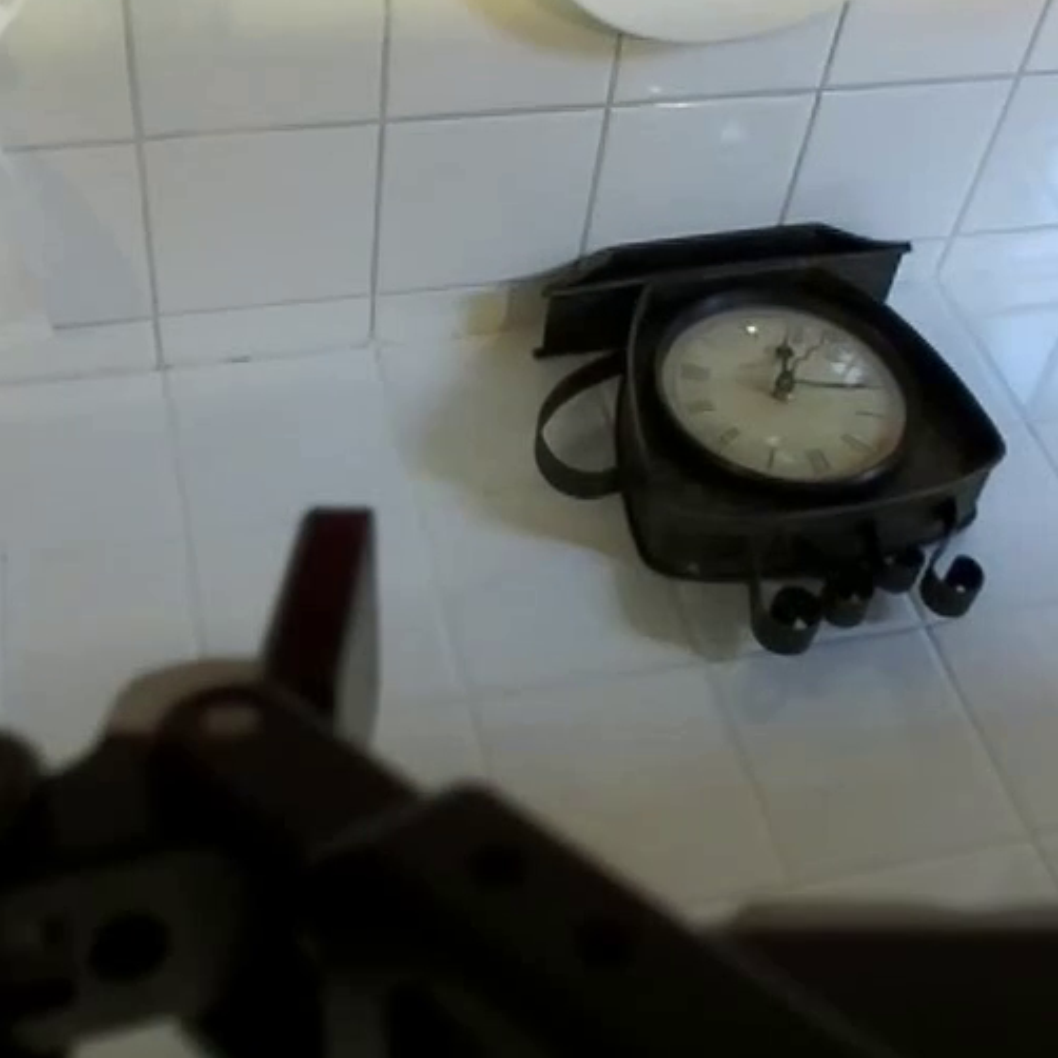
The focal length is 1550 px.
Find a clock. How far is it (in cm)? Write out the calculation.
Pixel: (806, 437)
Edges: (540, 470), (985, 414)
Size in the image = sqrt((985 - 540)**2 + (470 - 414)**2) = 449 px
True size ~ 21.7 cm
Distance from the camera = focal length * true size / size in the image = 1550 * 21.7 / 449 = 74.9 cm
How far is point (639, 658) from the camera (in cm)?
69.0
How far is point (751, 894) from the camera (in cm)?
61.9
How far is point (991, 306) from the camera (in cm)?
87.6
